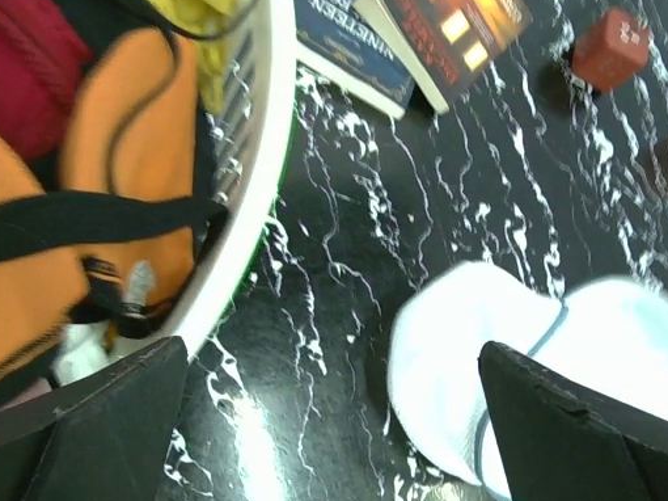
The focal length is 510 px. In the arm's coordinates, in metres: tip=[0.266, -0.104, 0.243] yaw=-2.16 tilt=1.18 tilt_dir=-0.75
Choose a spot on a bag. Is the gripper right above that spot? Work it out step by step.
Bag: at (20, 257)
Going straight down, the gripper lands at: (216, 394)
Offset right in the image ≈ -0.093 m
Offset up in the image ≈ 0.029 m
Image right, in the arm's axes = (cos(yaw), sin(yaw)) = (cos(-2.16), sin(-2.16)) = (-0.556, -0.831)
Image up, in the arm's axes = (-sin(yaw), cos(yaw)) = (0.831, -0.556)
Move = offset right × image right + offset up × image up = -0.093 × (-0.556, -0.831) + 0.029 × (0.831, -0.556) = (0.076, 0.061) m
Target = tip + move = (0.266, -0.104) + (0.076, 0.061) = (0.342, -0.043) m
Distance to move = √(0.076² + 0.061²) = 0.097 m
Lined up (within 0.02 m)? 0.097 ≥ 0.02, so no
